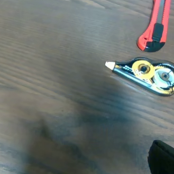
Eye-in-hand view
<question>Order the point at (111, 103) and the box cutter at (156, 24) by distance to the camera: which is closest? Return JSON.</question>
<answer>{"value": "point at (111, 103)"}</answer>
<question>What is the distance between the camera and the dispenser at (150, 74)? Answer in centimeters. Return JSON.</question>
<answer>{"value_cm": 25.5}</answer>
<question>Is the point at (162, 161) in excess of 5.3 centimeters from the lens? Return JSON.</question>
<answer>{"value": true}</answer>
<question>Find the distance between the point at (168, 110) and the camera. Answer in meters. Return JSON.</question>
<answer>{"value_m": 0.240}</answer>
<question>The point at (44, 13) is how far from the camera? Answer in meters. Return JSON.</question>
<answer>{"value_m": 0.322}</answer>
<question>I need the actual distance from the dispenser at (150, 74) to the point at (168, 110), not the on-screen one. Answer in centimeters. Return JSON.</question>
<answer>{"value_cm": 5.5}</answer>
